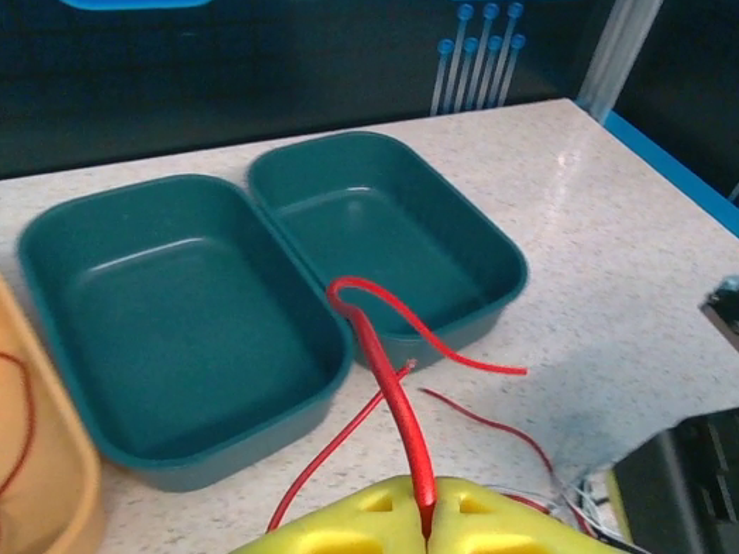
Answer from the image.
Is the adjoining teal tray at <202, 351> narrow enough to fit between gripper fingers that open to 31 centimeters? Return a boolean.
True
can you tell me if the adjoining teal tray at <202, 351> is down or up from the smooth yellow-orange plastic tub at <51, 509> in the picture?
Up.
Which side of the adjoining teal tray at <202, 351> is the smooth yellow-orange plastic tub at <51, 509> on in the image, left or right?
Left.
